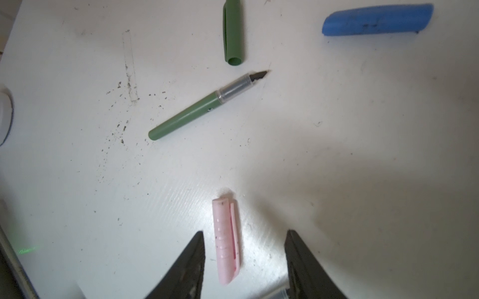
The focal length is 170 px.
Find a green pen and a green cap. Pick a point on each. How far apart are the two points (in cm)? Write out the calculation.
Green pen: at (227, 92), depth ≈ 13.7 cm
Green cap: at (233, 20), depth ≈ 13.8 cm
Offset in the image plane ≈ 5.7 cm
Depth offset = 13.8 - 13.7 = 0.1 cm
Straight-line distance = √(offset in the image plane² + depth offset²) = √(5.7² + 0.1²) = 5.7 cm
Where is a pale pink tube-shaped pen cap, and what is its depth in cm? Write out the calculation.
Position in the image: (223, 208)
Edge pixels: (215, 241), (237, 240)
Size in the image = √((237 - 215)² + (241 - 240)²) = 22 px
Real size ≈ 1.8 cm
Distance from the camera = focal length · real size / size in the image = 170 · 1.8 / 22 = 13.9 cm
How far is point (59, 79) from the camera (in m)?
0.232
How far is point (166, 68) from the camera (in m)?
0.170
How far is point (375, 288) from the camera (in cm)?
10.3
